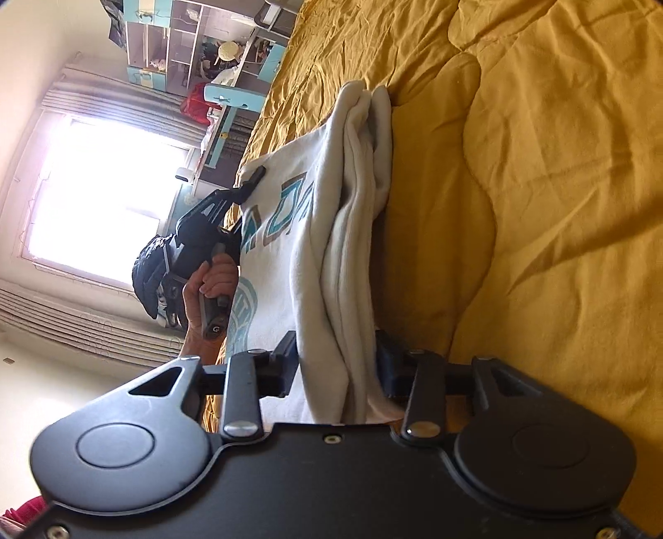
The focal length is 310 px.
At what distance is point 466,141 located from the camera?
151 millimetres

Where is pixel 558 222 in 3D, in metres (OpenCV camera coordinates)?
(0.084, -0.018, 0.092)

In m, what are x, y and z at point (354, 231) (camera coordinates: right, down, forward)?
(0.009, -0.017, 0.134)

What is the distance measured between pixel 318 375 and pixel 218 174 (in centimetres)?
236.8

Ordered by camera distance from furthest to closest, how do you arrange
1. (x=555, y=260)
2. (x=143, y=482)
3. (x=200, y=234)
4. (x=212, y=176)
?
(x=212, y=176)
(x=200, y=234)
(x=555, y=260)
(x=143, y=482)

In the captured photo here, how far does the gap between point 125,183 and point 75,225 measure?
1.984ft

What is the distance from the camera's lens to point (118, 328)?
1.943 metres

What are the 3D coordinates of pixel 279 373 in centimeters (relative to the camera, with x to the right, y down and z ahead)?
(-1.7, 3.2, 9.2)

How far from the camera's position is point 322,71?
41.9 centimetres

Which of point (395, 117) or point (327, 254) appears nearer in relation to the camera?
point (327, 254)

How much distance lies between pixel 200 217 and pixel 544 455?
1.361ft

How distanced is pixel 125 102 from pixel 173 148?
0.699 meters

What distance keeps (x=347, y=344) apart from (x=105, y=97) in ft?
10.478

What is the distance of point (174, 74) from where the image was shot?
2.083 meters

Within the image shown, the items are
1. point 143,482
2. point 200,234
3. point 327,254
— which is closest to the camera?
point 143,482

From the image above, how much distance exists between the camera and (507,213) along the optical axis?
0.383ft

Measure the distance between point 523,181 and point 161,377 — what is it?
0.499 ft

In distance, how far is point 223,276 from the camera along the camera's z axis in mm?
369

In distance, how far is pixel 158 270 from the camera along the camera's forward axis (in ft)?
6.322

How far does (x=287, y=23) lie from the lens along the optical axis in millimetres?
1330

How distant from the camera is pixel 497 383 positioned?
78mm

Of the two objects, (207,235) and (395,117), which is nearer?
(395,117)

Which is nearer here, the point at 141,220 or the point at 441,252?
the point at 441,252
